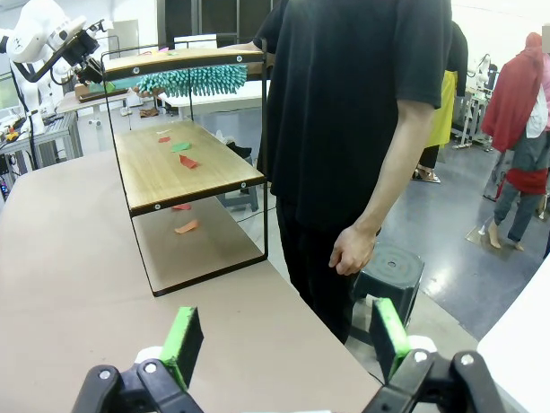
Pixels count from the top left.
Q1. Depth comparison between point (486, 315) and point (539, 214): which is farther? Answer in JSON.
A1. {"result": "point (539, 214)"}

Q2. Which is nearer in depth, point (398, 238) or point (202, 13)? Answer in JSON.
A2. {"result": "point (398, 238)"}

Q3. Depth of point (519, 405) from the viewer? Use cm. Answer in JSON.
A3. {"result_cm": 27}

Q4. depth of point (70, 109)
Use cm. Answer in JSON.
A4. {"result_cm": 188}

